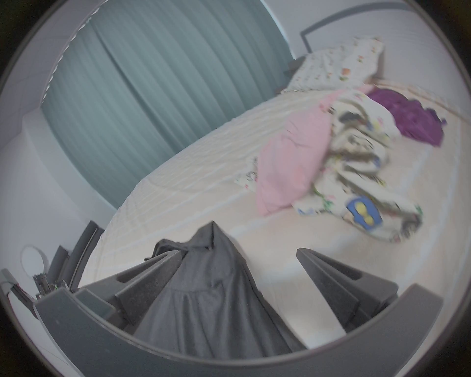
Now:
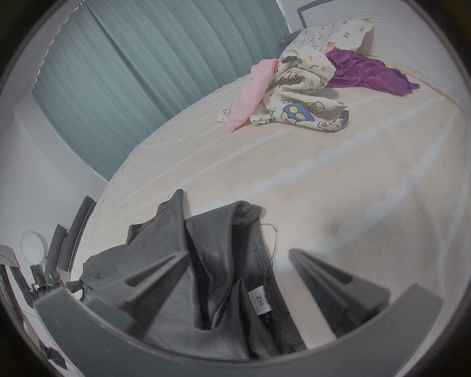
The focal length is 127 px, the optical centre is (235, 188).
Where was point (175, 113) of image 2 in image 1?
[182, 145]
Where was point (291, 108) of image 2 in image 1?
[357, 206]
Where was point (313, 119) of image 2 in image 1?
[382, 223]
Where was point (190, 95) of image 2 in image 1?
[198, 127]
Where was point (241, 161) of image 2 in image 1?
[290, 290]
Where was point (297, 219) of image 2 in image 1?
out of view
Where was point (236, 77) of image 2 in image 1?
[243, 108]
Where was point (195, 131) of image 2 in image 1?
[208, 190]
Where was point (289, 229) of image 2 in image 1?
out of view
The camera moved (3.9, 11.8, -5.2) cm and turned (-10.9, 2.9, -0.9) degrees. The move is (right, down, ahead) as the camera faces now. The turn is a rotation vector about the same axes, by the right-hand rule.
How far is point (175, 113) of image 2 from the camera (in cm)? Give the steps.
Same point in image 1: (182, 145)
Lens distortion: too large to triangulate
Depth by eye ≈ 121.8 cm
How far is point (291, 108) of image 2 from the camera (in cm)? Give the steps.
Same point in image 1: (357, 206)
Lens distortion: too large to triangulate
Depth by eye ≈ 15.9 cm
